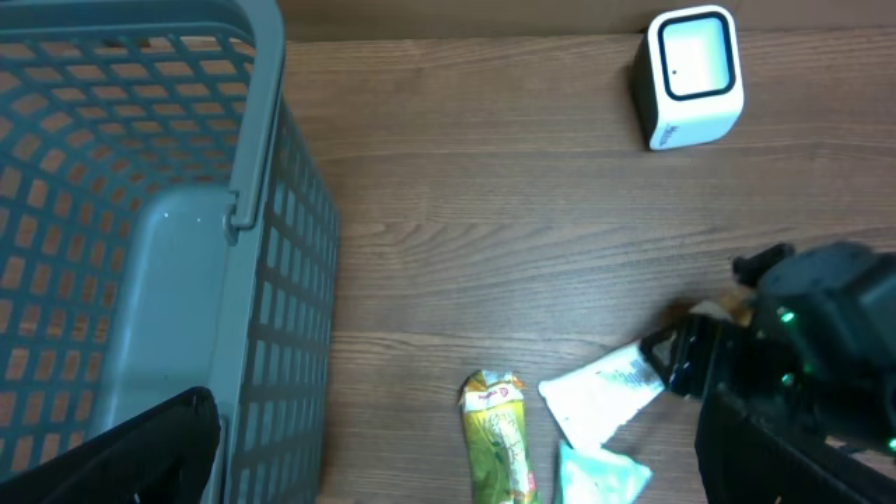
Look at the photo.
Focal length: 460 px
Query: Left/right offset of the green snack bag at pixel [493, 396] with respect to the end effector?
Result: 0.040 m to the right
Query: How far ahead of the fingertips, along the approach axis, is the green snack bag at pixel [493, 396]?
Result: 0.251 m
